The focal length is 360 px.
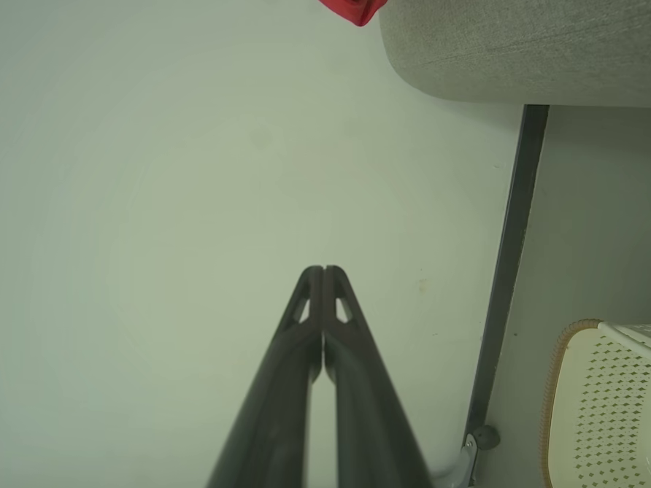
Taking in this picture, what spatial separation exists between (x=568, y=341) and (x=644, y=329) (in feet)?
0.257

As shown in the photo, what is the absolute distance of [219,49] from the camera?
542mm

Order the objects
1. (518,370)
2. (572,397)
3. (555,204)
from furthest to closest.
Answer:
(518,370)
(555,204)
(572,397)

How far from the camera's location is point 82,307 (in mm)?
647

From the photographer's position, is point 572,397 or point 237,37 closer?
point 572,397

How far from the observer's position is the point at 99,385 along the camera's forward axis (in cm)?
70.7

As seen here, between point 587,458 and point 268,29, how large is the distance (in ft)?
2.533

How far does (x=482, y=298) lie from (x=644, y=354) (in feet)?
1.364

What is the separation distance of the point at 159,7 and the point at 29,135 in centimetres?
26.6

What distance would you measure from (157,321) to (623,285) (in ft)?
2.577

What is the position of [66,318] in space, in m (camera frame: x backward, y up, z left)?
(-0.650, -0.135, 0.469)

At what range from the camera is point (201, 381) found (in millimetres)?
752

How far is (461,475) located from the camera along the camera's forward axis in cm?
89.2

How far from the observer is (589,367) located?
432 mm

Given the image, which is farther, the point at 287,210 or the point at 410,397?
the point at 410,397

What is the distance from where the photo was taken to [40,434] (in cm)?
72.8

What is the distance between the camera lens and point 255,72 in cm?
55.9

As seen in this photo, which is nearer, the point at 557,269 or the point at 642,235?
the point at 642,235

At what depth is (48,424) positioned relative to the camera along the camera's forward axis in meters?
0.726

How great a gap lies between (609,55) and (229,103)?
1.662 ft

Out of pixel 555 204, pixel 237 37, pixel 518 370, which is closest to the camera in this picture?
pixel 237 37

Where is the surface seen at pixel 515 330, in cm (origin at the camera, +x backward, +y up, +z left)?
(-75.1, -18.9, -41.4)

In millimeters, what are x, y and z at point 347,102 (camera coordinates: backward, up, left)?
(-590, 227, -36)
